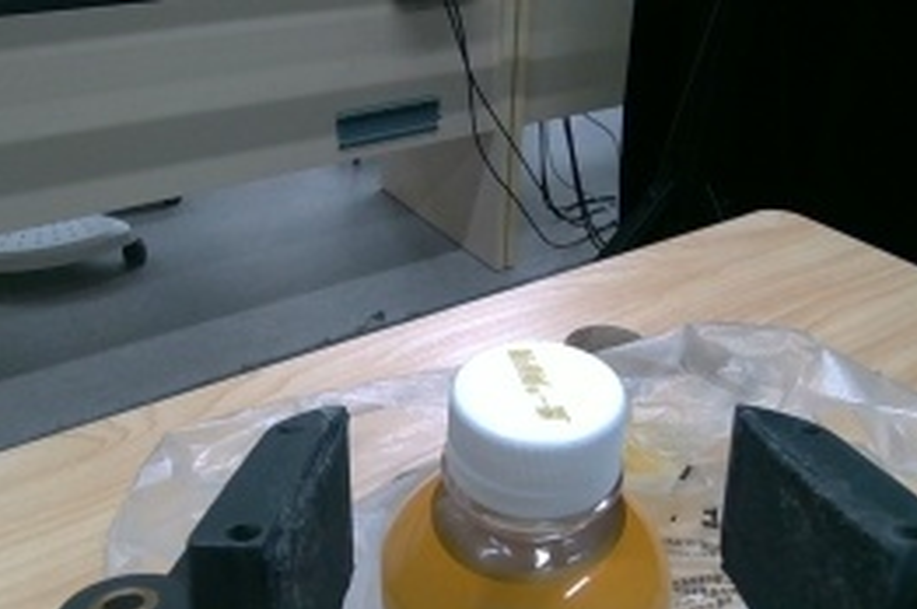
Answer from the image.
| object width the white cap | 0.028 metres |
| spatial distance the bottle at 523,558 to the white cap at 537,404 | 0.027 metres |
